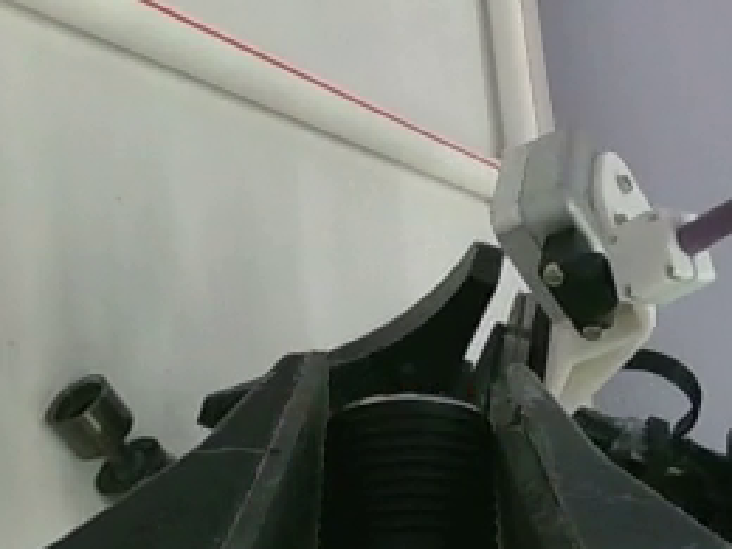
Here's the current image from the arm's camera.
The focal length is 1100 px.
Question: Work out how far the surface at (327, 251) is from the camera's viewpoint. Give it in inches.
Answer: 21.5 in

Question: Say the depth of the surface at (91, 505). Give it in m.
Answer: 0.384 m

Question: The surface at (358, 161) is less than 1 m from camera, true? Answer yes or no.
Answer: Yes

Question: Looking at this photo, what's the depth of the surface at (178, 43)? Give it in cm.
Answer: 43.9 cm

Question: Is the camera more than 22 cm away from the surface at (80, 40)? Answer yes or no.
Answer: Yes

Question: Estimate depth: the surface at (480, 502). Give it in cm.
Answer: 12.7 cm

